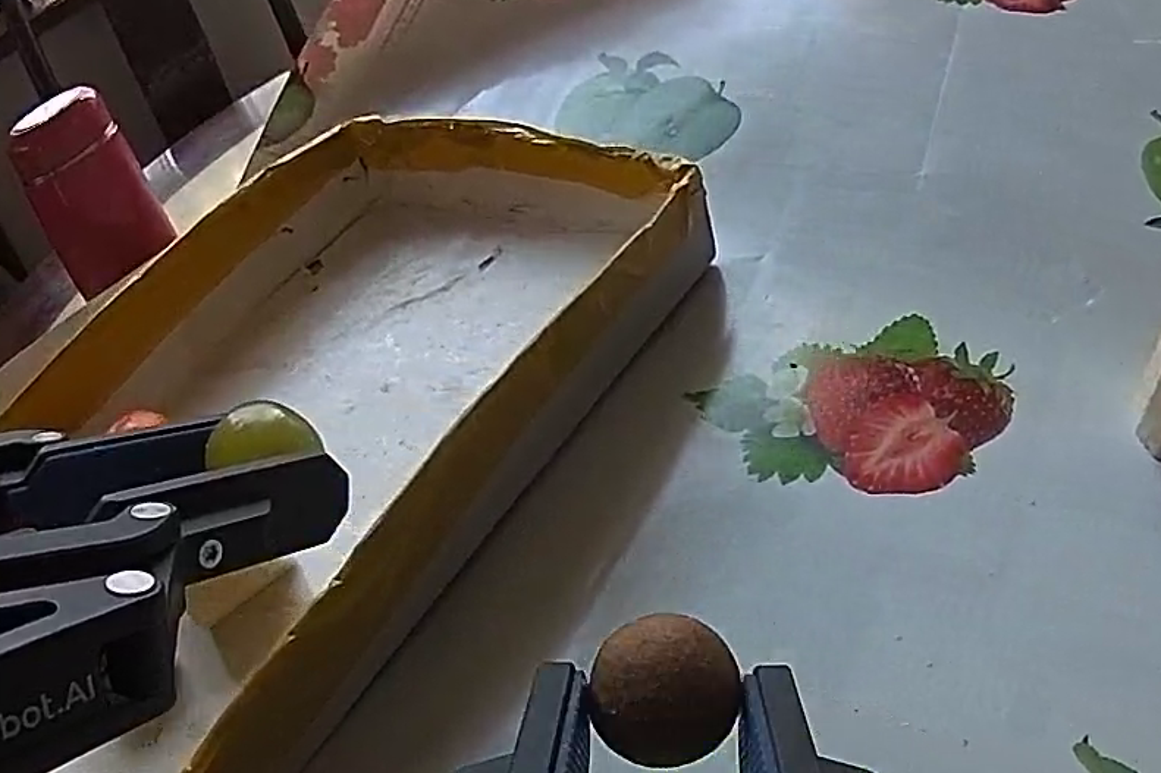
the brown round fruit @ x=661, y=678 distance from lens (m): 0.11
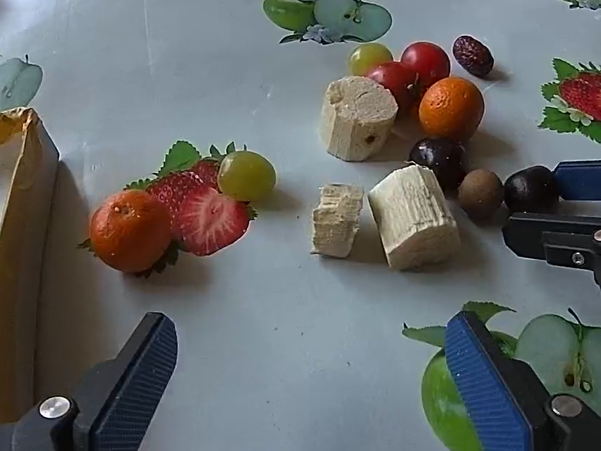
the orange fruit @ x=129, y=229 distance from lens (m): 0.16
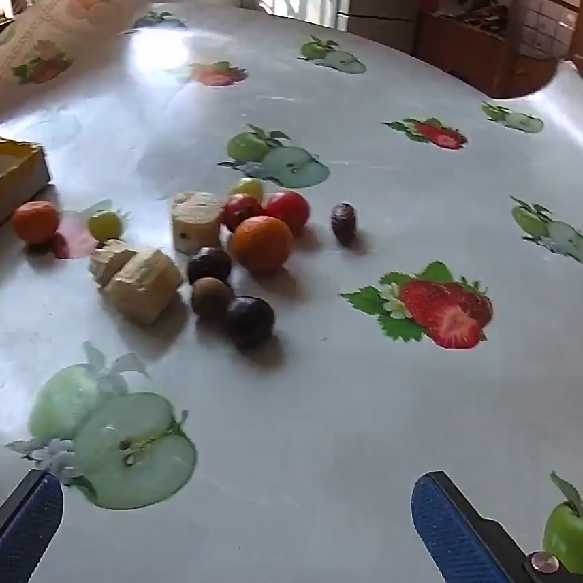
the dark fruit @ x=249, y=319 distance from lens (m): 0.21
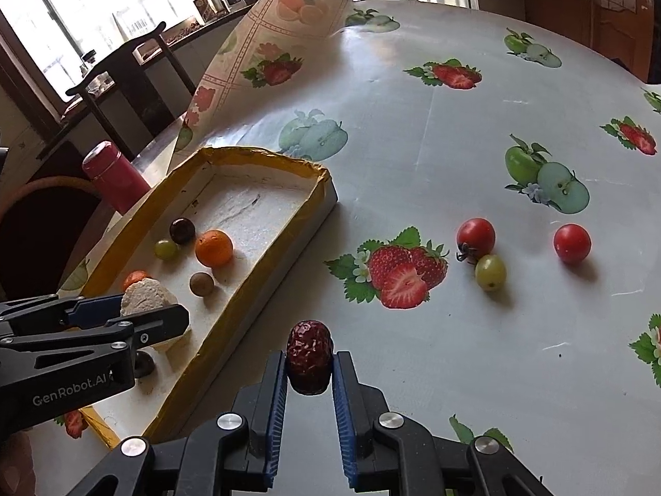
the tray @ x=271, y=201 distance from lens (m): 0.32
